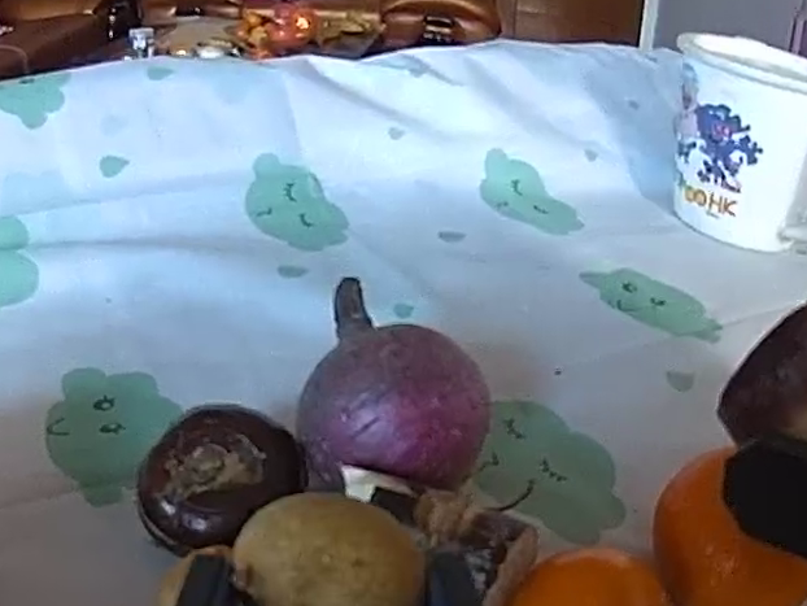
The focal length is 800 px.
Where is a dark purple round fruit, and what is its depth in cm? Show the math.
Position in the image: (223, 460)
Opposite edges: (145, 526), (277, 425)
Size in pixels = sqrt((277 - 145)^2 + (526 - 425)^2) = 166 px
Actual size: about 4.2 cm
Distance = focal length * actual size / size in pixels = 800 * 4.2 / 166 = 20.2 cm
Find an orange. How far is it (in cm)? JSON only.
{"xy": [722, 570], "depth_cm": 16.6}
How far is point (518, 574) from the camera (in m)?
0.16
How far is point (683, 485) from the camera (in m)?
0.18
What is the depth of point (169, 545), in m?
0.19
